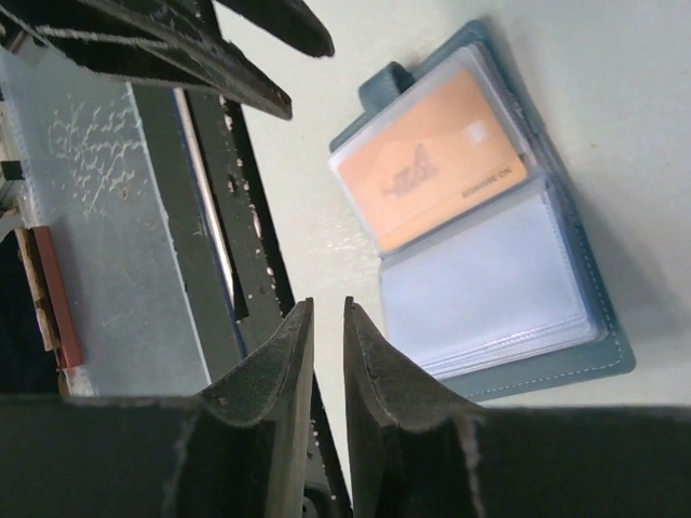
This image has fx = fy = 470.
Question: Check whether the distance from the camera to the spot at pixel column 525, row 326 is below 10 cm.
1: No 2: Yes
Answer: 1

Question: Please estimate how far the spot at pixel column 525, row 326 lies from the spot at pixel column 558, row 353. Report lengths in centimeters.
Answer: 1.6 cm

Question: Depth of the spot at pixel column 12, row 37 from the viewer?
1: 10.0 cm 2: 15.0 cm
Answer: 2

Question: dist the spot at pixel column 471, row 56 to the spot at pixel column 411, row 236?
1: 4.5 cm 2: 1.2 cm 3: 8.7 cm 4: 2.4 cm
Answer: 3

